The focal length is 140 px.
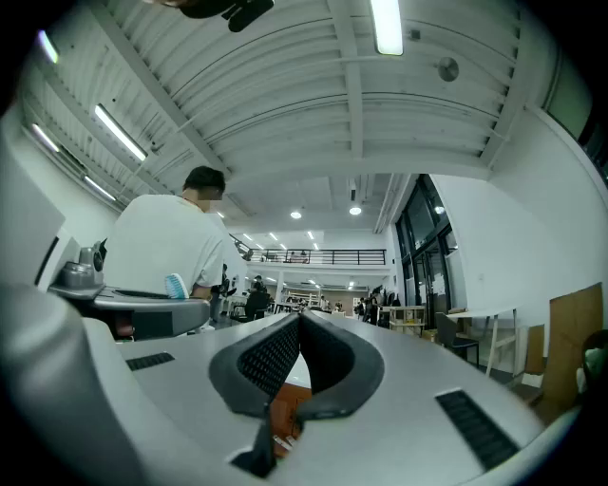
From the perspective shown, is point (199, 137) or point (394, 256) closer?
point (199, 137)

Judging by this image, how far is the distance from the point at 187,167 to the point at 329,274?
19.670 ft

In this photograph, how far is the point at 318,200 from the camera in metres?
6.166

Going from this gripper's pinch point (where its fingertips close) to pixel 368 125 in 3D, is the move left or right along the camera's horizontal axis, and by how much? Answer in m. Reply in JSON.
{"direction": "right", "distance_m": 0.655}

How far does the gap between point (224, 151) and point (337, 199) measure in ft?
16.570

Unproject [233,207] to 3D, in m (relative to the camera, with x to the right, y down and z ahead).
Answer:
(-3.777, -1.776, 7.108)

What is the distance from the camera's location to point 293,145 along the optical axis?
4.837 feet

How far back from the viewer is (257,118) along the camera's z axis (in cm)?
117.8

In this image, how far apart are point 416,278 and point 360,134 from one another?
4547 millimetres

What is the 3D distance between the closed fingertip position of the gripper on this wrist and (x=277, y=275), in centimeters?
705.0

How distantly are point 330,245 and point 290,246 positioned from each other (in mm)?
1987

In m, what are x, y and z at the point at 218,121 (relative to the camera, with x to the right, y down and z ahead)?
(-0.953, -1.328, 1.172)

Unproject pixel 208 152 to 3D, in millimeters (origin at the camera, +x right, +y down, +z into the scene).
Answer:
(-1234, -1143, 1481)

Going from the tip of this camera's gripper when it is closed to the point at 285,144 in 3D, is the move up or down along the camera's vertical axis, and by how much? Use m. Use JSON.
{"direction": "up", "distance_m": 1.158}

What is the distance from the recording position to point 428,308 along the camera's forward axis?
9.240 feet

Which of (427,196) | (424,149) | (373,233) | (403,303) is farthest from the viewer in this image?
(373,233)

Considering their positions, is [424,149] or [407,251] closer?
[424,149]

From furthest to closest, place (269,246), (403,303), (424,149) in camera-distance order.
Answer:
(269,246), (403,303), (424,149)

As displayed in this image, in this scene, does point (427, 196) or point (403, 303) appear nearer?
point (427, 196)

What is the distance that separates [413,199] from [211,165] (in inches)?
214.26

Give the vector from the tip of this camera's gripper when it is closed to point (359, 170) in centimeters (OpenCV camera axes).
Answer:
(62.4, -83.6, 134.0)

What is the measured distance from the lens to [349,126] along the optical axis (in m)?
1.207

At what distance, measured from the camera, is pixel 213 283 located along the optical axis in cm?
49.9

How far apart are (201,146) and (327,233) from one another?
241.41 inches

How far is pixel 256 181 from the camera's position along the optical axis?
1763 mm

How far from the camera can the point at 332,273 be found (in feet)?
19.928

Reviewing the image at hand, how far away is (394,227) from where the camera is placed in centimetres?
540.4
